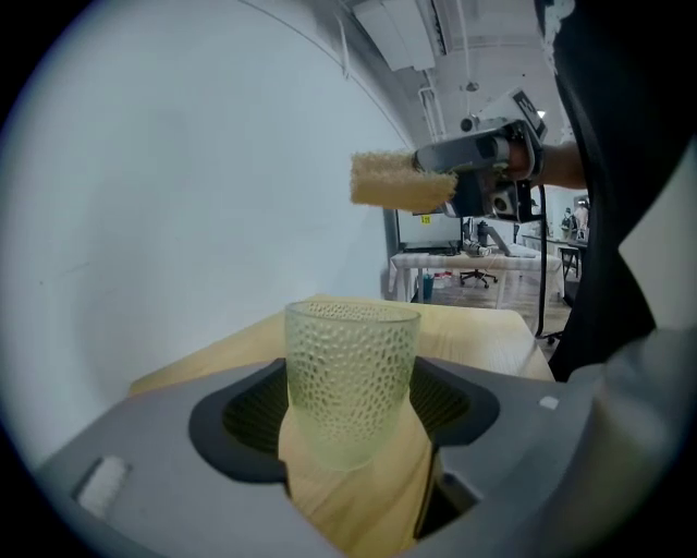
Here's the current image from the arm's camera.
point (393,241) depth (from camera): 50.7in
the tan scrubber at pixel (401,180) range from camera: 4.4in
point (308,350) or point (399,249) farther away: Point (399,249)
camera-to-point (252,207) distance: 15.6in
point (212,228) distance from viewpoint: 12.5in
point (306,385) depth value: 2.5in
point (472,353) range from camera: 8.4in
